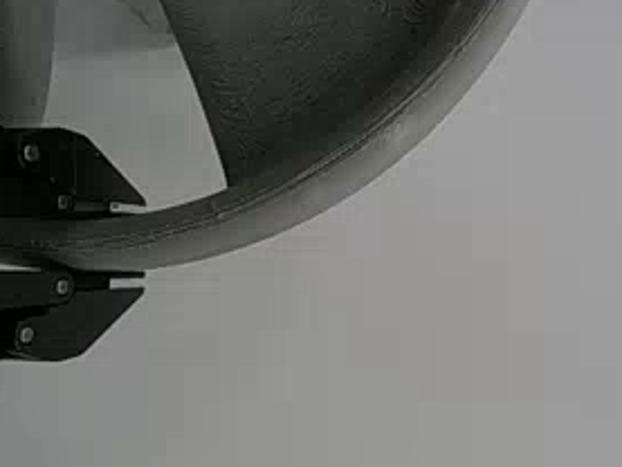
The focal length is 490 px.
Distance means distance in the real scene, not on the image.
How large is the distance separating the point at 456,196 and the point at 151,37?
0.668 ft

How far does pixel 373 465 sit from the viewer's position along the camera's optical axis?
26.8cm

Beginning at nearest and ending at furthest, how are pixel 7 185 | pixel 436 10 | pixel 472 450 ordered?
pixel 7 185 → pixel 436 10 → pixel 472 450

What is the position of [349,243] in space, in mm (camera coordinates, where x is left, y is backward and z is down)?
(-22, -281, 6)

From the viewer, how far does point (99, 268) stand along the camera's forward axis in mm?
130

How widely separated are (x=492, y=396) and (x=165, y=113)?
0.252m

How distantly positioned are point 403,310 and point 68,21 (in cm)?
26.0

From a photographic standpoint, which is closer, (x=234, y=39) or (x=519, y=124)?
(x=234, y=39)

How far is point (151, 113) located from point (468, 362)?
234 millimetres

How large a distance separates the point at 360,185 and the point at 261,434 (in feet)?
0.652

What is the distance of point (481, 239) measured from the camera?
28.0 centimetres

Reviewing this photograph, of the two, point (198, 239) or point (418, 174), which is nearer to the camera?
point (198, 239)

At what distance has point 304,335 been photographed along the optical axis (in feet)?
0.905

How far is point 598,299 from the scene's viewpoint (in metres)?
0.276

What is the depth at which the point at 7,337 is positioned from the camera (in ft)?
0.364

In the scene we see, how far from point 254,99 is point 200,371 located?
0.602ft

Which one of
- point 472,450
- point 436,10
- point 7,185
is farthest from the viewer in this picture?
point 472,450

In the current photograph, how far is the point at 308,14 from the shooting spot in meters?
0.139

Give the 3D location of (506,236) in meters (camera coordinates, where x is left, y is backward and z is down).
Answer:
(-0.116, -0.280, 0.002)

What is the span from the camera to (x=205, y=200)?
0.122 meters

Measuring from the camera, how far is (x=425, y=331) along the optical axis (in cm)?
27.5

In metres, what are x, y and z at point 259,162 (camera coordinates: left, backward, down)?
(0.014, -0.138, -0.020)

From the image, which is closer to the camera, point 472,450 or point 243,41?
point 243,41
